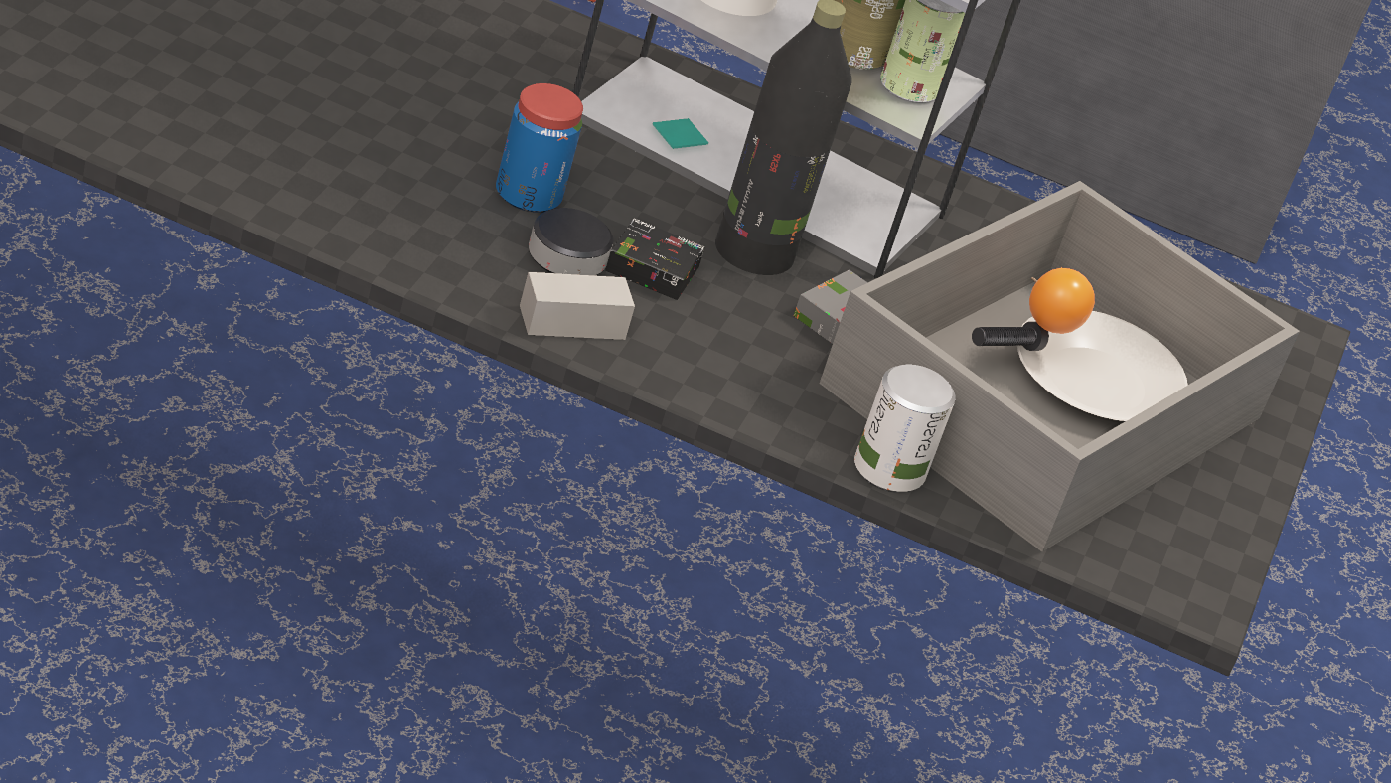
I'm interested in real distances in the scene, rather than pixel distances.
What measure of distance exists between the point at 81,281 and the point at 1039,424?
1759mm

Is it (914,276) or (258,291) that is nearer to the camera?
(914,276)

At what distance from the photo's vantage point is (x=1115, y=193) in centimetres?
505.9

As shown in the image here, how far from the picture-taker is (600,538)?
13.468ft

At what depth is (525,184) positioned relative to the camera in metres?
3.236

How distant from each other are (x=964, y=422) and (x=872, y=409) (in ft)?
0.309

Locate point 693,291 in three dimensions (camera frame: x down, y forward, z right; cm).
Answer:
(-10.5, 322.1, -0.3)

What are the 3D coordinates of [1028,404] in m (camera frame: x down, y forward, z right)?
(0.014, 3.203, 0.347)

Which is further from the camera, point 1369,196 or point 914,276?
point 1369,196

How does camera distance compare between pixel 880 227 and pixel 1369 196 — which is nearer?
pixel 880 227

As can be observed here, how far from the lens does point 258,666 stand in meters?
3.761

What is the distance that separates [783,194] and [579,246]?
0.222m

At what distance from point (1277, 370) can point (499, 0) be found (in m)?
1.007

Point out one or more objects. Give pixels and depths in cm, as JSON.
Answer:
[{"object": "tile", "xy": [680, 133], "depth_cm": 342.7}, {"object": "bottle", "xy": [787, 147], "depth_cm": 317.6}]

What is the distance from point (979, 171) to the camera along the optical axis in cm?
506.1

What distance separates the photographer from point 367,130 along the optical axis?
3.308 meters

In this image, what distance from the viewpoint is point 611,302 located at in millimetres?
3094

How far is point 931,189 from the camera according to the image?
349.0cm
